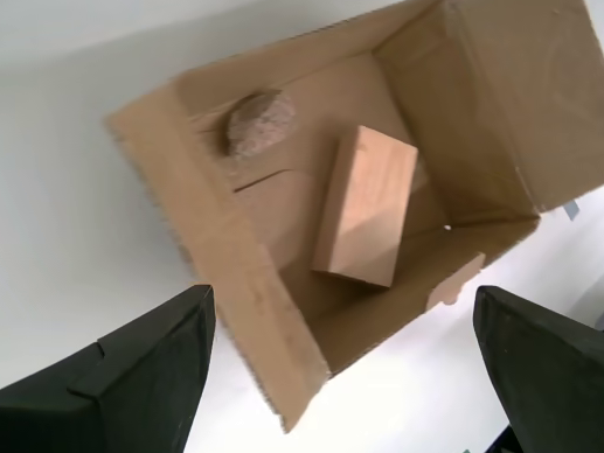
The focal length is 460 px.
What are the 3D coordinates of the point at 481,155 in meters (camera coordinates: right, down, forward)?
(0.149, -0.058, 0.382)

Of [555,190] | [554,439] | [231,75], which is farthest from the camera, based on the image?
[555,190]

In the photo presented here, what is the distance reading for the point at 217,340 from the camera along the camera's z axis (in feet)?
1.150

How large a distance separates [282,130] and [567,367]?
304 millimetres

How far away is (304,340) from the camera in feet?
0.821

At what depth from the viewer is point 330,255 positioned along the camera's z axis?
1.163 ft

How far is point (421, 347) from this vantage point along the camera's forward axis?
1.412 ft

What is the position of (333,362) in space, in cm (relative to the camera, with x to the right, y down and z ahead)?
(1.9, 8.4, 28.4)

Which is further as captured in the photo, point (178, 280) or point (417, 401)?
point (417, 401)

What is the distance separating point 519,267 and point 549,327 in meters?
0.459

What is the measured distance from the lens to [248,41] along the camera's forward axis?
38.4 cm

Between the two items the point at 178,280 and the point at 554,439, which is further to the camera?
the point at 178,280

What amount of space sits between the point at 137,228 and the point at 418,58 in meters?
0.268

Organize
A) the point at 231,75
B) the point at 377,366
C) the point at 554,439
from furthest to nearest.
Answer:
the point at 377,366 → the point at 231,75 → the point at 554,439

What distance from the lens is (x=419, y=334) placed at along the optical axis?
431 mm

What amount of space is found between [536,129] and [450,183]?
0.327ft

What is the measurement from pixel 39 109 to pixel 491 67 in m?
0.325

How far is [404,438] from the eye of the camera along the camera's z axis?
414mm

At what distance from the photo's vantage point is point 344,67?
1.367ft

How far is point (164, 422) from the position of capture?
0.077 m

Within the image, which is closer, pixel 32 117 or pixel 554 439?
pixel 554 439

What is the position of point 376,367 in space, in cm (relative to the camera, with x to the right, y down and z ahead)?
(6.6, 12.5, 40.8)

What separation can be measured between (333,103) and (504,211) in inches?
6.82
